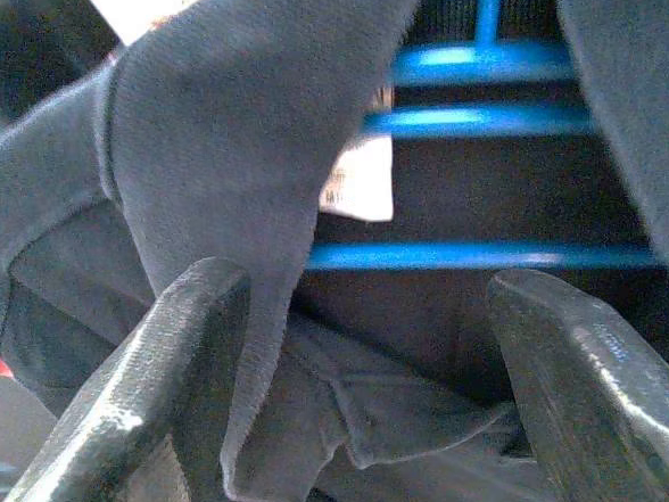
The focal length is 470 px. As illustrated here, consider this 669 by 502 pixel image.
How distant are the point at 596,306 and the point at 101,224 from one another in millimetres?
116

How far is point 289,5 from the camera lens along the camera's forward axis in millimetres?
81

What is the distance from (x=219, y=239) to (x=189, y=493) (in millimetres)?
59

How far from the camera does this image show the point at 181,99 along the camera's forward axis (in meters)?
0.09

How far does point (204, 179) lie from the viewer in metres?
0.10

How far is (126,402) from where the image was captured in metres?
0.05

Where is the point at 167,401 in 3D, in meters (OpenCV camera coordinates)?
(-0.020, 0.018, 0.056)

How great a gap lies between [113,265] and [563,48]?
0.408ft

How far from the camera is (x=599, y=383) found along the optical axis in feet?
0.19

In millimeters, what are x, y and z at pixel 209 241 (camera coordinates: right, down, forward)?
(-29, -2, 108)

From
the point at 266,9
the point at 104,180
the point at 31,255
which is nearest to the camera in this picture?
the point at 266,9

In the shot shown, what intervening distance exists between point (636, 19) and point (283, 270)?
0.09m

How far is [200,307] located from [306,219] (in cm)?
4.5

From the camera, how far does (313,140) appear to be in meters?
0.10

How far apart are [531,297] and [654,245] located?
4.2 cm

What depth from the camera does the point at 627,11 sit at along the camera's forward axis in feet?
0.28

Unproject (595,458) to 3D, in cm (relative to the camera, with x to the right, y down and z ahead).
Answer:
(3.4, 2.7, 5.9)

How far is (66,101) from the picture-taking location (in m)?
0.11

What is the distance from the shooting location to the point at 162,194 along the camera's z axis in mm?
102

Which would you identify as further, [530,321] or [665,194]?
[665,194]

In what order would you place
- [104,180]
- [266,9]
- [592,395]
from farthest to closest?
[104,180], [266,9], [592,395]

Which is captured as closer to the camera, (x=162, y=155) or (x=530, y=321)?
(x=530, y=321)
